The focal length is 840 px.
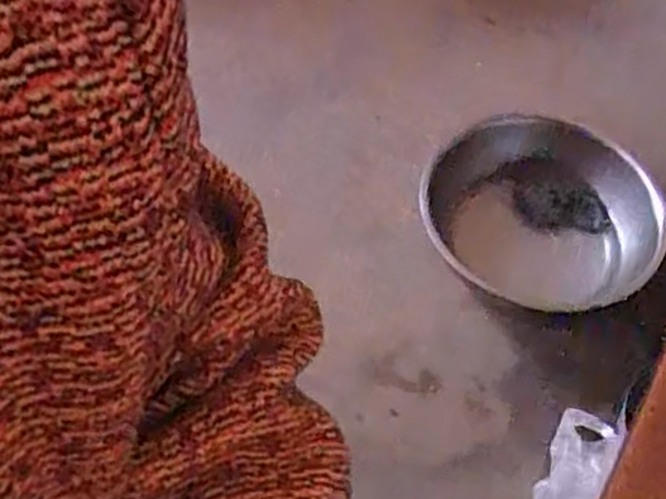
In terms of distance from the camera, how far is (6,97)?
0.184 metres

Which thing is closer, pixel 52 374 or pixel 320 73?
pixel 52 374

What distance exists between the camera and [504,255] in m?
1.163

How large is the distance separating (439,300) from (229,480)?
2.759 feet

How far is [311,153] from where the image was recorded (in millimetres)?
1336

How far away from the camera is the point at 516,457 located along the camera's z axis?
98.9 centimetres

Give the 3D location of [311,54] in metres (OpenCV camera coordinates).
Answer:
(-0.036, -0.361, 1.591)

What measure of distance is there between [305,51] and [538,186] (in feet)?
1.963

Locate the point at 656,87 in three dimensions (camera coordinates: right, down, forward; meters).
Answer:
(0.614, -0.307, 1.547)

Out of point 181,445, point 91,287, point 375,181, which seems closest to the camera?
point 91,287

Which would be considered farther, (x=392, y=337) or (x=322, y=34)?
(x=322, y=34)

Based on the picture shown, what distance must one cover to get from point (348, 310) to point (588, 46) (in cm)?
78.9

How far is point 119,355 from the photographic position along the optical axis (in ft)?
0.768

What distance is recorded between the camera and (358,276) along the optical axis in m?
1.161

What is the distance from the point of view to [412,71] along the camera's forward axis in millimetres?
1556

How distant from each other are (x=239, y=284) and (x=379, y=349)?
2.554 ft

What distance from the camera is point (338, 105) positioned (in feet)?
4.709

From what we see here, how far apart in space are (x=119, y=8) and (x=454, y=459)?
0.871m

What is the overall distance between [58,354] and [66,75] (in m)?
0.077

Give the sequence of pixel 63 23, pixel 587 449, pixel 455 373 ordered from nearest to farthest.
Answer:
pixel 63 23, pixel 587 449, pixel 455 373

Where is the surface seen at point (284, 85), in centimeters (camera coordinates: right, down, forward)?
(-8.0, -28.7, 150.4)

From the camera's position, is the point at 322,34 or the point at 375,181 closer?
the point at 375,181

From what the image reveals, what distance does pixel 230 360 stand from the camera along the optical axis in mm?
304
